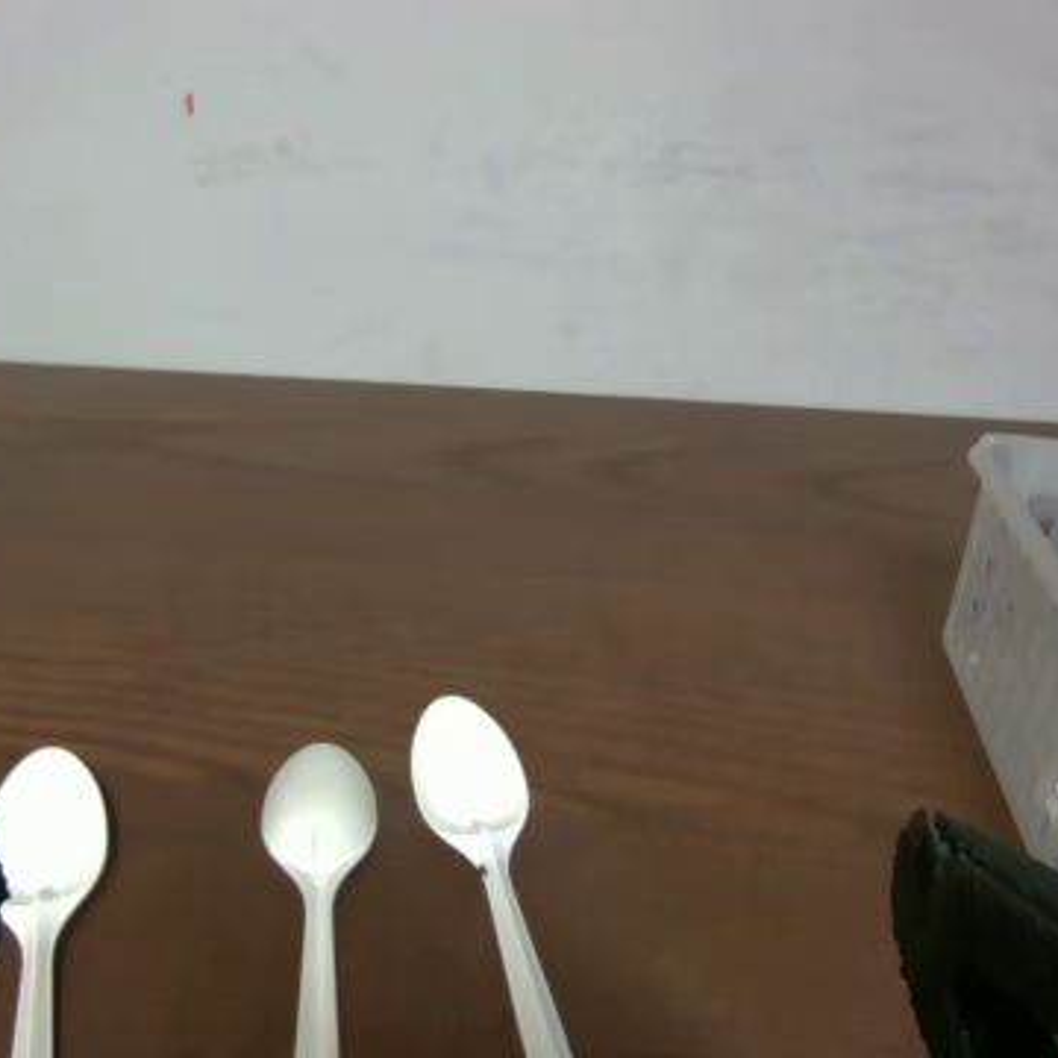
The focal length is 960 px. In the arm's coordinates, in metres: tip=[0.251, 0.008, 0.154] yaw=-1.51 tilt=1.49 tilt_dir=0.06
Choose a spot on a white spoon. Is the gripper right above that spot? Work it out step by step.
White spoon: at (465, 765)
Where the gripper would land: below the picture
Offset right in the picture: about 0.016 m
Offset up in the picture: about 0.170 m
Picture right, in the arm's axes = (cos(yaw), sin(yaw)) = (cos(-1.51), sin(-1.51)) = (0.061, -0.998)
Picture up, in the arm's axes = (-sin(yaw), cos(yaw)) = (0.998, 0.061)
Move = offset right * picture right + offset up * picture up = 0.016 * (0.061, -0.998) + 0.170 * (0.998, 0.061) = (0.171, -0.006) m
New position = tip + move = (0.251, 0.008) + (0.171, -0.006) = (0.422, 0.002) m
Distance to move = sqrt(0.171^2 + (-0.006)^2) = 0.171 m
Lined up (within 0.02 m)? 0.171 >= 0.02, so no
